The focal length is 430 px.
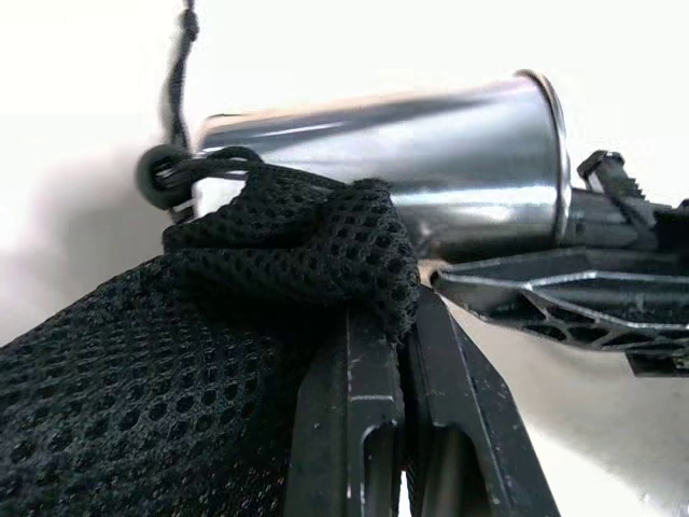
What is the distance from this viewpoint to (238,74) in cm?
14.9

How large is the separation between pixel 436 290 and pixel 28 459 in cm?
7.6

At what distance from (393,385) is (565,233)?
63mm

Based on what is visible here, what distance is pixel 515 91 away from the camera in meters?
0.101

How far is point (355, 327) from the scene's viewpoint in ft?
0.236

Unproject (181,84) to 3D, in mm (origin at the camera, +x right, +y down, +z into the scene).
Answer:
(-55, -60, 143)

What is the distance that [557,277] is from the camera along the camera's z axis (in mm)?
92

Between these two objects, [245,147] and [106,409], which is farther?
[245,147]

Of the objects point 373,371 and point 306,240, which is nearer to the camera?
point 373,371

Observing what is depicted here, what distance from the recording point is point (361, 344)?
0.069 meters

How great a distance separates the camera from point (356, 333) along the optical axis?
0.071m

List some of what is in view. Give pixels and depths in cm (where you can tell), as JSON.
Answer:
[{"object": "cup", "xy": [398, 162], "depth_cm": 9.8}, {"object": "cord stopper", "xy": [160, 171]}, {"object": "black mesh pouch", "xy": [162, 365]}]

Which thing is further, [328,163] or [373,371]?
[328,163]

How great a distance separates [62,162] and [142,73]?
39 millimetres

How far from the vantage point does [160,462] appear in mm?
68

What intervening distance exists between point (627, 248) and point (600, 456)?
126mm

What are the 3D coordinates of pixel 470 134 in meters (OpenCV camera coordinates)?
(0.029, -0.029, 0.098)

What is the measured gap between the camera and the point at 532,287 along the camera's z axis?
0.291ft
